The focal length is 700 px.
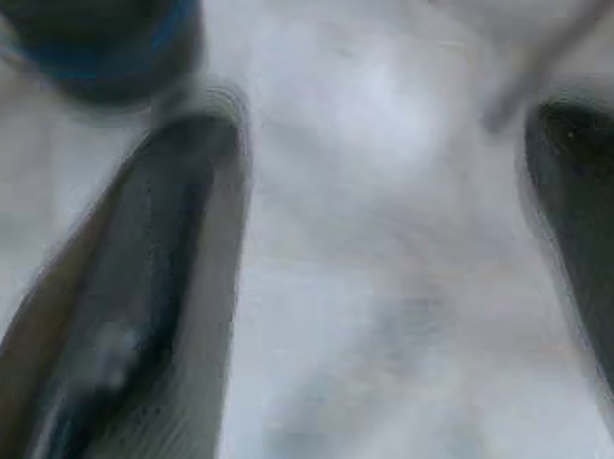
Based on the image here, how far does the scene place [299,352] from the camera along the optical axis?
0.84 metres

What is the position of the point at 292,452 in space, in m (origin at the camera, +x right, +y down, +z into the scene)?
(-0.017, 0.239, 0.799)

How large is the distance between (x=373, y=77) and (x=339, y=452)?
0.49 metres

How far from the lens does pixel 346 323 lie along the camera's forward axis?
855mm

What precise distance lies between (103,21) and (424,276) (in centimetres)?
49.0

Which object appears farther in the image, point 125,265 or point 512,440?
point 512,440

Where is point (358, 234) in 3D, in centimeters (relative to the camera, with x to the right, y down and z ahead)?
(6.3, 0.4, 89.6)

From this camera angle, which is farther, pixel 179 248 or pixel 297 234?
pixel 297 234

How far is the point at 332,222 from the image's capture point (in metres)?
0.90

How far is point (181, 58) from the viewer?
89.3 cm

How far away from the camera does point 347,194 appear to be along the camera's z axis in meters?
0.92

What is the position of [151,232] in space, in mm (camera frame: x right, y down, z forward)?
(-14, 0, 62)

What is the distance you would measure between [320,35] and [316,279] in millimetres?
368

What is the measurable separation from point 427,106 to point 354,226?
206 mm

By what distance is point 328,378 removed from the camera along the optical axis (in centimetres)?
83.1

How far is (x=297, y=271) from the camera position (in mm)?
878

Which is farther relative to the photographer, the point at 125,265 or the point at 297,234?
the point at 297,234

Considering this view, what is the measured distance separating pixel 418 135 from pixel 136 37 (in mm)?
389

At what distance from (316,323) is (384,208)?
0.560 feet

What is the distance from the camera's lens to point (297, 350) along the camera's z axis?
33.16 inches

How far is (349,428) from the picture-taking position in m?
0.81
